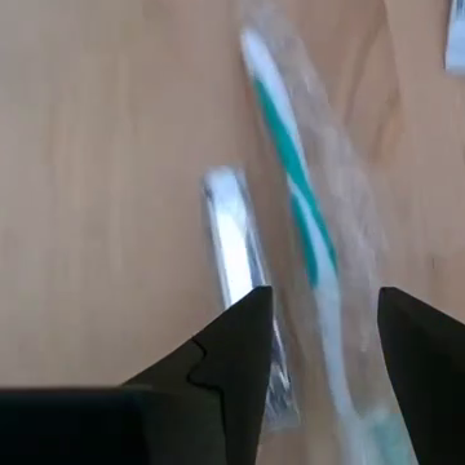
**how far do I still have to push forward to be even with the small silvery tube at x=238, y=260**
The forward distance from the fingertips along the gripper's axis to the small silvery tube at x=238, y=260 is 25 millimeters.

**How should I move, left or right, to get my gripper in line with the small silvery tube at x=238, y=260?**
The small silvery tube at x=238, y=260 lies to the gripper's left.

